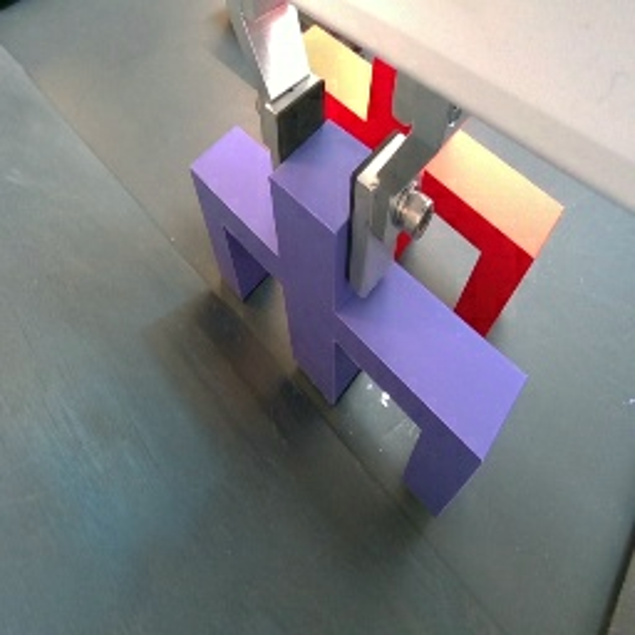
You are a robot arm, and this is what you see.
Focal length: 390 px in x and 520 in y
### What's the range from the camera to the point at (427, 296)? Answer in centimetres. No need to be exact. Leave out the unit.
15

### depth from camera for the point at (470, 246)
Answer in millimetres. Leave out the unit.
252

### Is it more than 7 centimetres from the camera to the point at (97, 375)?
Yes

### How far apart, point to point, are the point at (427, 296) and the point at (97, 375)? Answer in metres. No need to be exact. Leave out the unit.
0.12

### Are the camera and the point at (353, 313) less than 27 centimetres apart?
Yes

